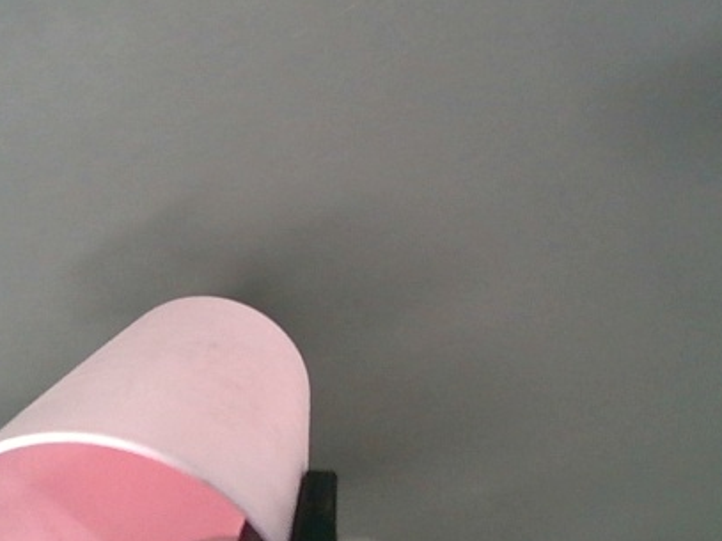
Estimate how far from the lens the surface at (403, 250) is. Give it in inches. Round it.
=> 23 inches
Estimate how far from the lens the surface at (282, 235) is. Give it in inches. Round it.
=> 23 inches
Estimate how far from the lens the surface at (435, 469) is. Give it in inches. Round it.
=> 27 inches
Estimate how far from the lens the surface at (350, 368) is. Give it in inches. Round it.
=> 25 inches
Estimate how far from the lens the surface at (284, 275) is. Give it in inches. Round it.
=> 24 inches
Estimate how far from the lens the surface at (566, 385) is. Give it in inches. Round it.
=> 25 inches
